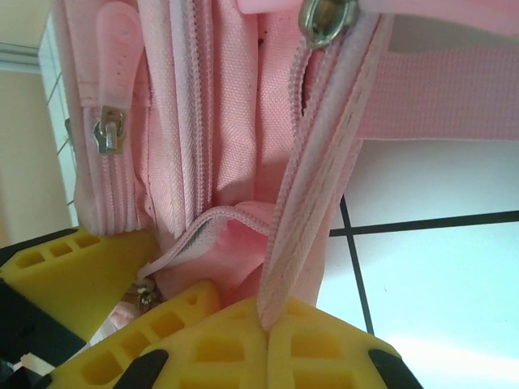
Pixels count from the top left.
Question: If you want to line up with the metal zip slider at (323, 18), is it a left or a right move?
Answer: Pretty sure it's right.

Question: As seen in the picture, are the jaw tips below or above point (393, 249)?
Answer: The jaw tips appear below point (393, 249) in the picture.

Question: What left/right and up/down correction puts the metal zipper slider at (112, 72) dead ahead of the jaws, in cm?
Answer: Approximately 5.9 cm to the left and 6.1 cm up.

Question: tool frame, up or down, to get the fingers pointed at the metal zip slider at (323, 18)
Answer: For pointing at the metal zip slider at (323, 18), the required vertical shift in the gripper frame is up.

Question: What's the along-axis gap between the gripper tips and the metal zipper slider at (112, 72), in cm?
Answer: 6.3 cm.

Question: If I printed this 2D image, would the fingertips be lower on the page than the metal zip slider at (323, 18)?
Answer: Yes.

